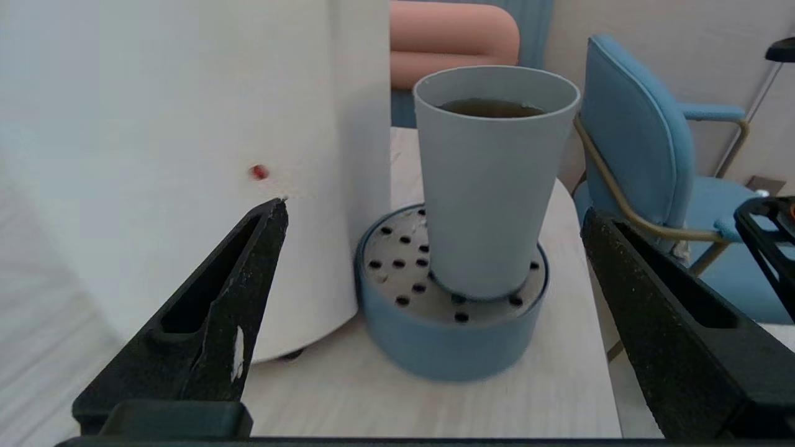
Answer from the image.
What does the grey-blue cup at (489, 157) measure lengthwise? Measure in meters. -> 0.134 meters.
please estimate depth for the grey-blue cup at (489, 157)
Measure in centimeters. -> 18.9 centimeters.
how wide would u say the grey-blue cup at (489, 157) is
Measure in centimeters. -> 6.9 centimeters.
